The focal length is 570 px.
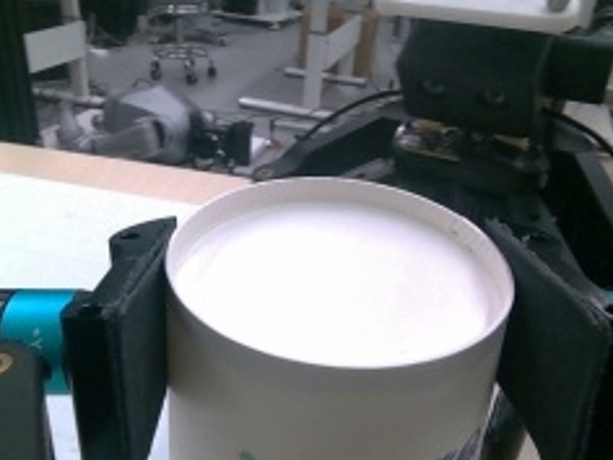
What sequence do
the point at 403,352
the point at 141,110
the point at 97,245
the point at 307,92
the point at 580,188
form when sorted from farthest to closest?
the point at 307,92 → the point at 141,110 → the point at 97,245 → the point at 580,188 → the point at 403,352

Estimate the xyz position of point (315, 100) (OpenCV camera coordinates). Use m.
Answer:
(0.038, -0.603, 2.664)

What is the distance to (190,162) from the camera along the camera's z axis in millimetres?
2001

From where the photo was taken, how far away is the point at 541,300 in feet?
0.287

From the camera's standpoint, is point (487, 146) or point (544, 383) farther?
point (487, 146)

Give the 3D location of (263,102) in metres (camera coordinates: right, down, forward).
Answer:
(-0.213, -0.618, 2.770)

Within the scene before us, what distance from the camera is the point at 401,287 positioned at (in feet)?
0.306

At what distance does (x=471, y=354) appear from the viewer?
80 millimetres

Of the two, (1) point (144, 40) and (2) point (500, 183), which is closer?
(2) point (500, 183)

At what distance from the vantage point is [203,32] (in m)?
4.219

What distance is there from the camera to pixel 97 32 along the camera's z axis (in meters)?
3.741

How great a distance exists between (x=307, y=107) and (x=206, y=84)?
73.6cm

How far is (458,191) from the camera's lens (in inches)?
7.43

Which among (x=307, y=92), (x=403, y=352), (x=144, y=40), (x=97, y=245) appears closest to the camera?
(x=403, y=352)

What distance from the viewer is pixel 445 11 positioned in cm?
15.7

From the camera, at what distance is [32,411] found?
0.195 ft

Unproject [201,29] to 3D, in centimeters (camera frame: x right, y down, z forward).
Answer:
(-79.4, -149.7, 425.1)

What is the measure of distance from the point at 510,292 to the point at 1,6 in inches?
53.56

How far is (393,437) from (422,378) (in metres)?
0.010

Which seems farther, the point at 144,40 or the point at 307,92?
the point at 144,40

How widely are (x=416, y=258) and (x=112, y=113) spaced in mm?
2060

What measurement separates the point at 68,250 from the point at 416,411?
0.415m

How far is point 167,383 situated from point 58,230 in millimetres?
420
